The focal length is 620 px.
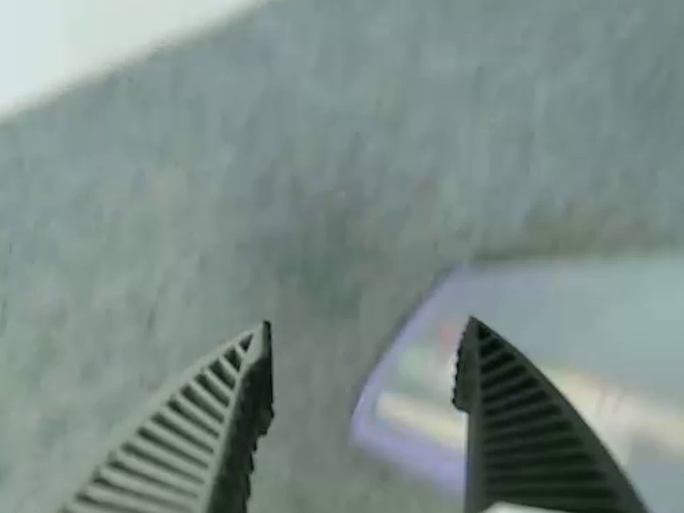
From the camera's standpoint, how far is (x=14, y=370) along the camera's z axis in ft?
1.139

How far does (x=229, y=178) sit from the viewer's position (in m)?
0.408

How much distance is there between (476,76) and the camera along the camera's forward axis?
1.494 ft

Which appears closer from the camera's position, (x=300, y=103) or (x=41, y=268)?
(x=41, y=268)

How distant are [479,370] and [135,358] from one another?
280mm

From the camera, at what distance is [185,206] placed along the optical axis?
0.397 meters

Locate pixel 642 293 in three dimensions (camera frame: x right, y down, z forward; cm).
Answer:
(18.1, 2.2, 38.5)

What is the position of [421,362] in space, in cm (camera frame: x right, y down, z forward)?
(4.6, 6.1, 36.1)

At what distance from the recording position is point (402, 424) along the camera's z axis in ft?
1.135

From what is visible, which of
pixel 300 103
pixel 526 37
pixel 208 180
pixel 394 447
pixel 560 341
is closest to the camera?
pixel 394 447

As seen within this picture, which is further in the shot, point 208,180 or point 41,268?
point 208,180

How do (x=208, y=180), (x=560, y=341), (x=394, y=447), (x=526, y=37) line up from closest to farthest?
(x=394, y=447) → (x=560, y=341) → (x=208, y=180) → (x=526, y=37)

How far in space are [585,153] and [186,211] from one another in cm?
27.2

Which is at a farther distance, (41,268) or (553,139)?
(553,139)

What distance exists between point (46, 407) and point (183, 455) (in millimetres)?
289

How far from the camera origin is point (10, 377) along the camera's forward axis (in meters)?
0.345

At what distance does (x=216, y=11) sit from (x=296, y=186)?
0.532 ft

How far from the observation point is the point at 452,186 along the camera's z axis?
0.413m

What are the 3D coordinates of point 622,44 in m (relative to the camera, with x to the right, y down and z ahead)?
(0.212, -0.160, 0.476)

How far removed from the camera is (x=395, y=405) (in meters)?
0.350

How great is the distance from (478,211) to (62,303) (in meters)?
0.264

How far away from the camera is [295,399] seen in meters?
0.349

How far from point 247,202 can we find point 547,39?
0.264 meters
